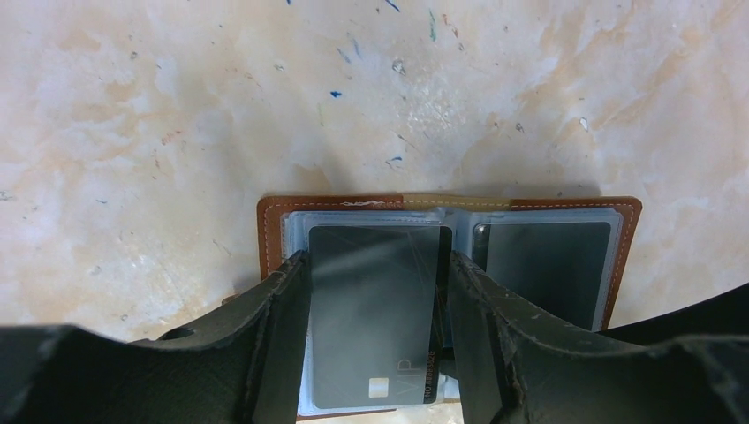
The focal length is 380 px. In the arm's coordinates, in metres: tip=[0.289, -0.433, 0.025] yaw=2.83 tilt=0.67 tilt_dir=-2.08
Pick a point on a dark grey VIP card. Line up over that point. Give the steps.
Dark grey VIP card: at (378, 264)
Where the gripper would land: (380, 261)
Offset right in the image ≈ -0.002 m
Offset up in the image ≈ 0.000 m
Image right, in the arm's axes = (cos(yaw), sin(yaw)) = (cos(2.83), sin(2.83)) = (-0.952, 0.307)
Image up, in the arm's axes = (-sin(yaw), cos(yaw)) = (-0.307, -0.952)
Move = offset right * image right + offset up * image up = -0.002 * (-0.952, 0.307) + 0.000 * (-0.307, -0.952) = (0.002, -0.001) m
Target = tip + move = (0.289, -0.433) + (0.002, -0.001) = (0.291, -0.434) m
Length of the move = sqrt(0.002^2 + (-0.001)^2) = 0.002 m
Lined up before the move (within 0.02 m)? 0.002 < 0.02, so yes
